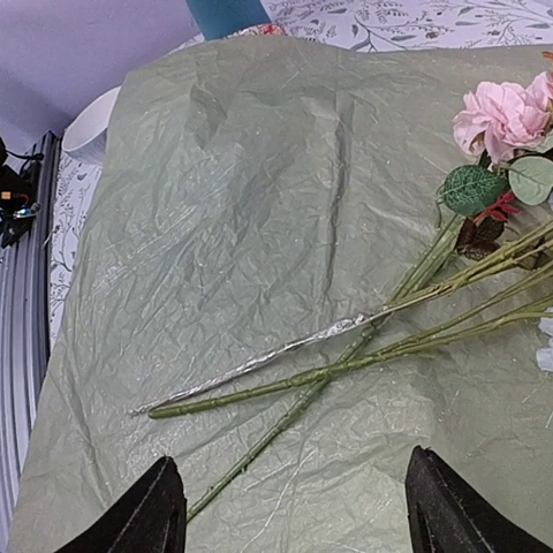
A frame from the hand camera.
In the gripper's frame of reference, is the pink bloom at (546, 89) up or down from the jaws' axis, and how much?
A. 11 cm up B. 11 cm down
A
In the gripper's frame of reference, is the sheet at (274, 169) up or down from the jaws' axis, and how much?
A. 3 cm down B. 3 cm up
B
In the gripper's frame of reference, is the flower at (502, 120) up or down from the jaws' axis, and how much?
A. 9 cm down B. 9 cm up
B
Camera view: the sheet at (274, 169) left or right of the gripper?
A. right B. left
B
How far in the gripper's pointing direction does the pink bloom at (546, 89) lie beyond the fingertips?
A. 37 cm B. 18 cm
B
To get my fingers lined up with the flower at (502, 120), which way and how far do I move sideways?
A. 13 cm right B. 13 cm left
A
